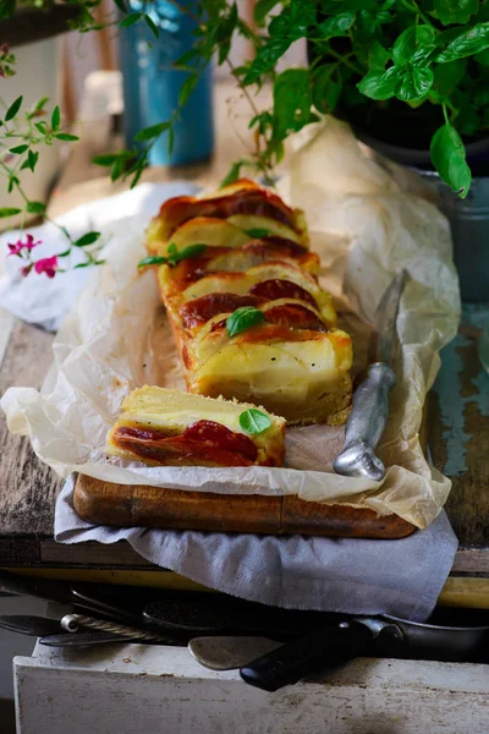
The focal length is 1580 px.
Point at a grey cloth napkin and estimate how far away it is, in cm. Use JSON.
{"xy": [294, 565], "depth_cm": 95.7}
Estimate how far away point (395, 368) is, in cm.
109.6
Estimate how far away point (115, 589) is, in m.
1.002
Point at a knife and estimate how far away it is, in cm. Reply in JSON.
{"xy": [372, 398], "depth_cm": 104.0}
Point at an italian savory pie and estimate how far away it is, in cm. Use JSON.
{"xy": [252, 303], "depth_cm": 110.4}
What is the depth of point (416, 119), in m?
1.203
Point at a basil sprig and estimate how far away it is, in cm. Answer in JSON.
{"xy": [172, 256], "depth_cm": 117.6}
